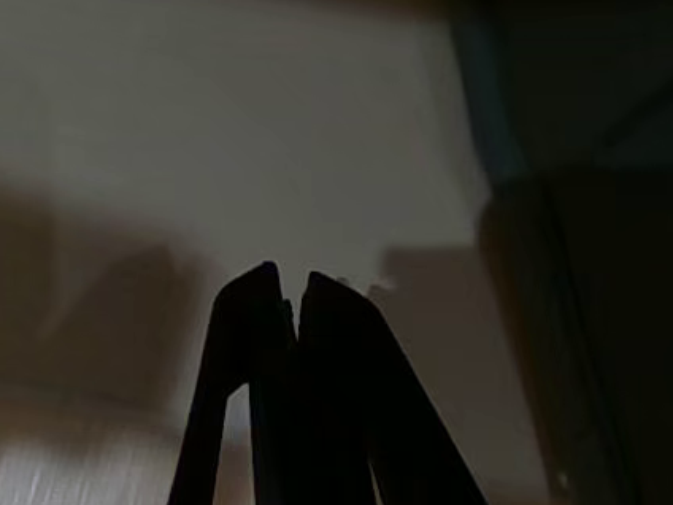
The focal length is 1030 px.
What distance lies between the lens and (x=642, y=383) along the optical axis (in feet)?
0.691

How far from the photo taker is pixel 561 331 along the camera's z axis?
0.658ft

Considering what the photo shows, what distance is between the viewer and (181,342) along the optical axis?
21.4cm

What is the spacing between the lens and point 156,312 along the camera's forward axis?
0.214m

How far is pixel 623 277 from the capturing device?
207 mm
